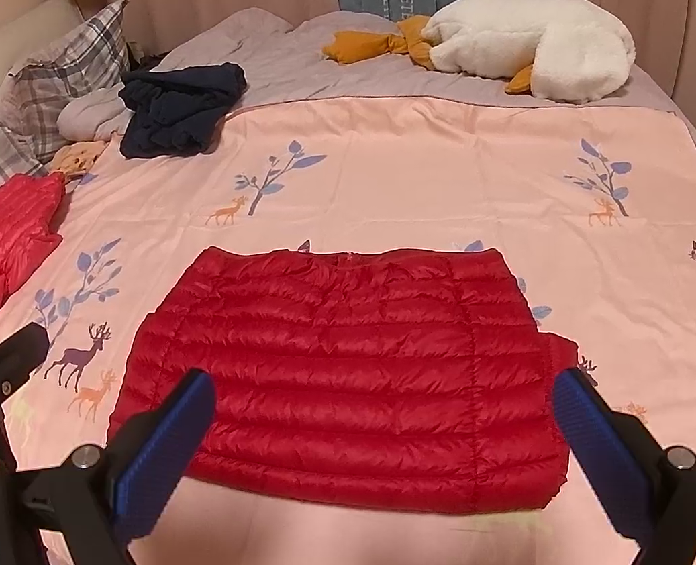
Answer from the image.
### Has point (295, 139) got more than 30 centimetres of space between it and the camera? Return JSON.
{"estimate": true}

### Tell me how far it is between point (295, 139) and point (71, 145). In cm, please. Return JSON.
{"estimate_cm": 68.7}

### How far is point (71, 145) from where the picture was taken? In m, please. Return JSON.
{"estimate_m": 0.925}

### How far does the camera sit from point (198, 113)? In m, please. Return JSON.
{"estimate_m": 0.810}

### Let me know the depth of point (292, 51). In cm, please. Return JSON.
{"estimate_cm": 110.8}

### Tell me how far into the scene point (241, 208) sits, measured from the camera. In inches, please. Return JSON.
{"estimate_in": 26.9}

